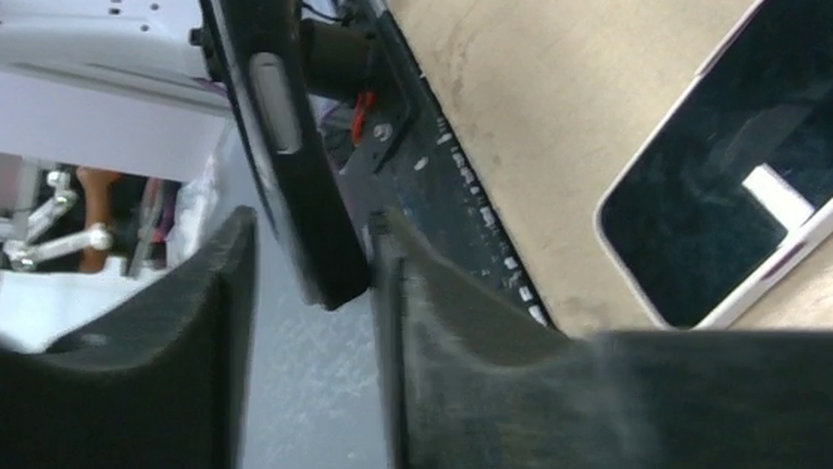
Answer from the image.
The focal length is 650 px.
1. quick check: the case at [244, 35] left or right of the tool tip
left
